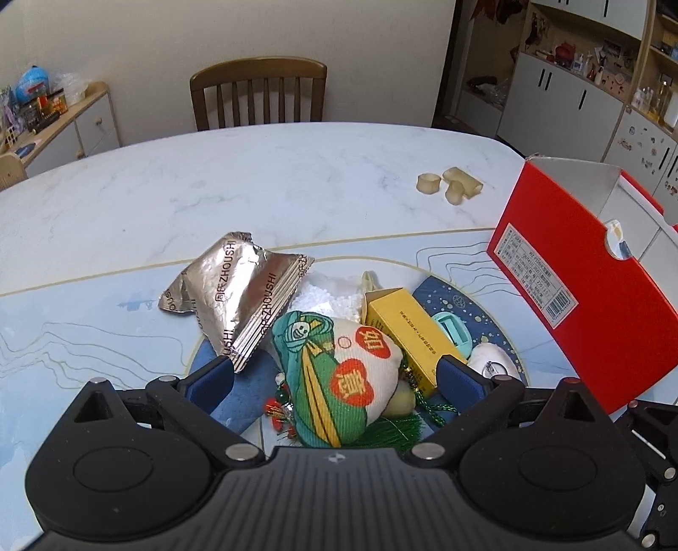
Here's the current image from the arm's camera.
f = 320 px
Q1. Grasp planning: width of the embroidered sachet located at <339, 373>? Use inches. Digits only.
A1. 2.4

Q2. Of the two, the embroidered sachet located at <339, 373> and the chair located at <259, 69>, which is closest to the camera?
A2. embroidered sachet

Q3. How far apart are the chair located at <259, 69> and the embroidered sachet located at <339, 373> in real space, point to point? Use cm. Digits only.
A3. 105.2

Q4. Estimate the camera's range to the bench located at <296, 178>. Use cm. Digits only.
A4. 36.0

